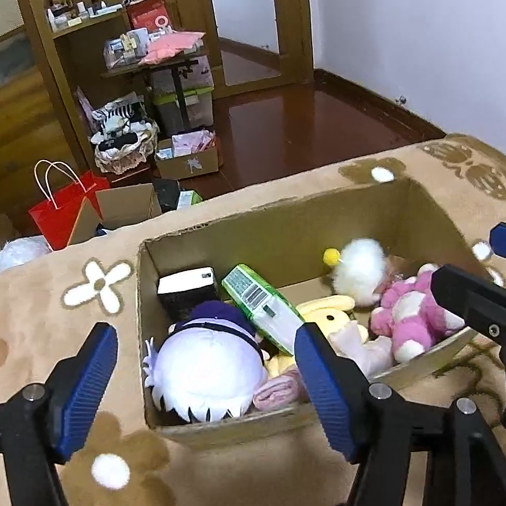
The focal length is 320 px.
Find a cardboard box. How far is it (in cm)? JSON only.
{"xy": [132, 204], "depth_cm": 82.2}
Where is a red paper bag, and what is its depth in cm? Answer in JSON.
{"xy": [57, 214], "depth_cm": 77.1}
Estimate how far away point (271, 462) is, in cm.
20.6
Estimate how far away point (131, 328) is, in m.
0.319
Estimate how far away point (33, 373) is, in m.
0.288
